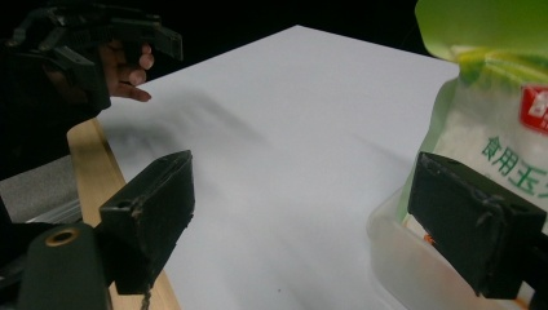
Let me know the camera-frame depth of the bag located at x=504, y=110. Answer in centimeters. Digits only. 12.0
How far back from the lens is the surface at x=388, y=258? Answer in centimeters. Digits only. 16.6
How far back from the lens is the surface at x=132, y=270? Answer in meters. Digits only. 0.066
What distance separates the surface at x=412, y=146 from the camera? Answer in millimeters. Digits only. 311
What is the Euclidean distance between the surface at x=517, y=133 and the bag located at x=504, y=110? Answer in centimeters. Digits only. 1.2
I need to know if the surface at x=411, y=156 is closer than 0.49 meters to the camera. Yep.
